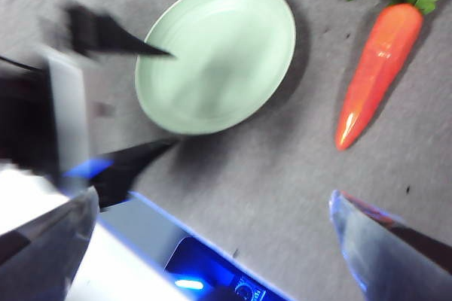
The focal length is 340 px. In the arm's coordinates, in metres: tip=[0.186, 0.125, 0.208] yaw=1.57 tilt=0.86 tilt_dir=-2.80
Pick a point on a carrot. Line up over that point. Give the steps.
Carrot: pixel (395, 30)
Spot straight below the gripper: (296, 251)
Gap right in the picture ~ 0.109 m
Gap up in the picture ~ 0.178 m
Picture right, in the arm's axes = (cos(yaw), sin(yaw)) = (cos(1.57), sin(1.57)) = (0.001, 1.000)
Picture up, in the arm's axes = (-sin(yaw), cos(yaw)) = (-1.000, 0.001)
Move = gap right * picture right + gap up * picture up = 0.109 * (0.001, 1.000) + 0.178 * (-1.000, 0.001) = (-0.178, 0.109) m
Target = tip + move = (0.186, 0.125) + (-0.178, 0.109) = (0.008, 0.234) m
Length of the move = sqrt((-0.178)**2 + 0.109**2) = 0.209 m
Lined up before moving (within 0.02 m)? 0.209 >= 0.02, so no
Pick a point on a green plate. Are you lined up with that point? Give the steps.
Green plate: pixel (228, 33)
Spot straight below the gripper: (296, 251)
Gap right in the picture ~ -0.059 m
Gap up in the picture ~ 0.256 m
Picture right, in the arm's axes = (cos(yaw), sin(yaw)) = (cos(1.57), sin(1.57)) = (0.001, 1.000)
Picture up, in the arm's axes = (-sin(yaw), cos(yaw)) = (-1.000, 0.001)
Move = gap right * picture right + gap up * picture up = -0.059 * (0.001, 1.000) + 0.256 * (-1.000, 0.001) = (-0.256, -0.059) m
Target = tip + move = (0.186, 0.125) + (-0.256, -0.059) = (-0.070, 0.066) m
Length of the move = sqrt((-0.256)**2 + (-0.059)**2) = 0.263 m
Lined up (within 0.02 m)? 0.263 >= 0.02, so no
